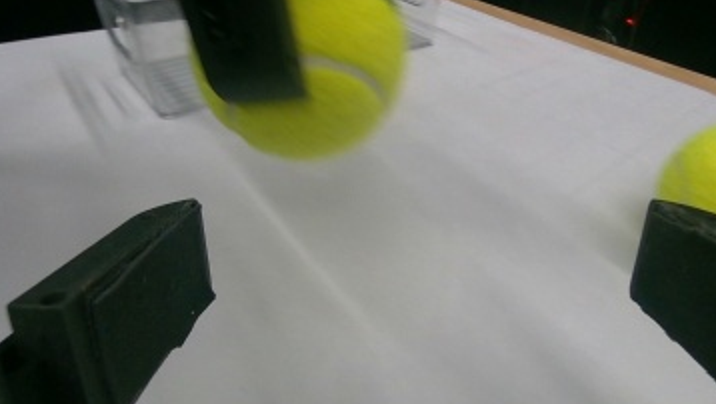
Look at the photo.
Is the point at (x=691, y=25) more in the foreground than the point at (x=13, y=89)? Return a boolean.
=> False
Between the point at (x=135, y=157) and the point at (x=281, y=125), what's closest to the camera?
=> The point at (x=281, y=125).
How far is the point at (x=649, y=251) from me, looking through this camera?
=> About 8.2 cm.
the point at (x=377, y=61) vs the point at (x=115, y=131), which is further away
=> The point at (x=115, y=131).
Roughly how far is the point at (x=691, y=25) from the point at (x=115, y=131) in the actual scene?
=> About 170.3 cm.
